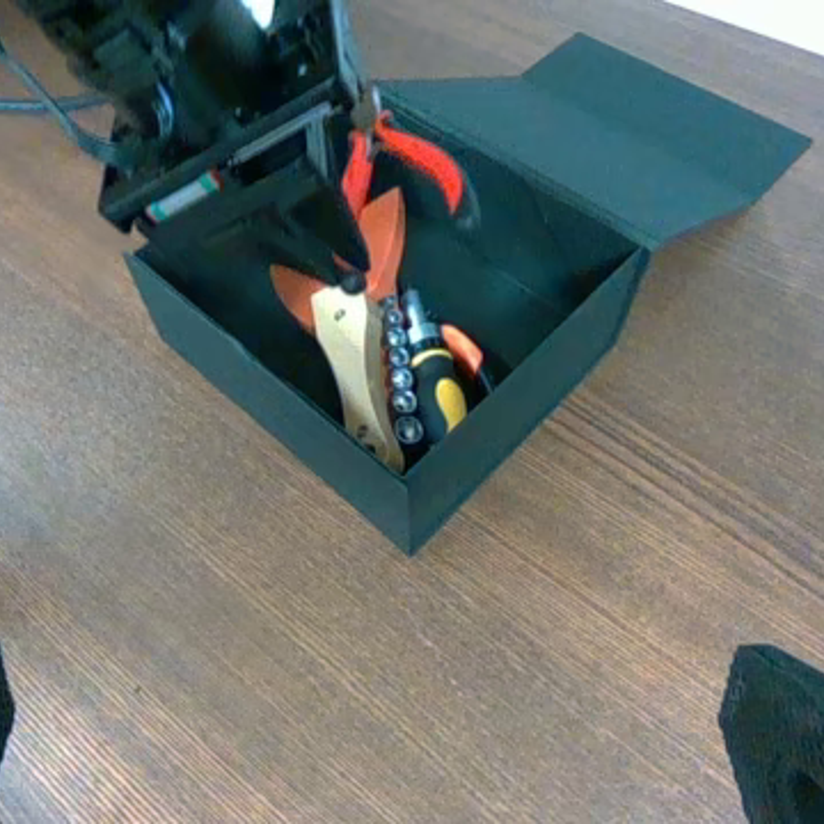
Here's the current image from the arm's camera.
How far would my fingertips travel in a straight line to get to the container at x=282, y=413 in centimeters?
about 28.1cm
